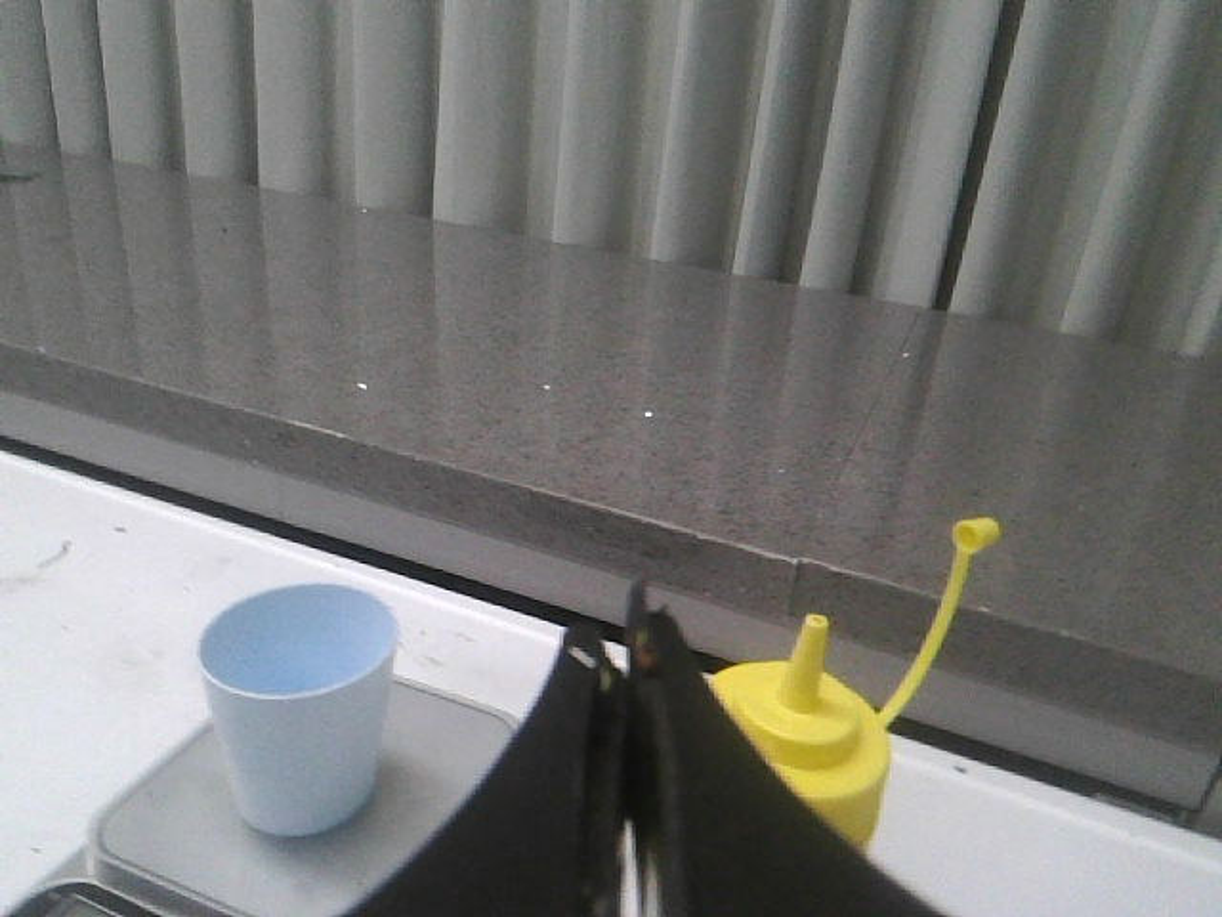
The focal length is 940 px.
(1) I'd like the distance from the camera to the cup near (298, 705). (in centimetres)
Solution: 34.0 cm
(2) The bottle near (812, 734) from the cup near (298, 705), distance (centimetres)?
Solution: 18.3 cm
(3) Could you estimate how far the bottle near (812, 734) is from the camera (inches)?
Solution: 10.8 in
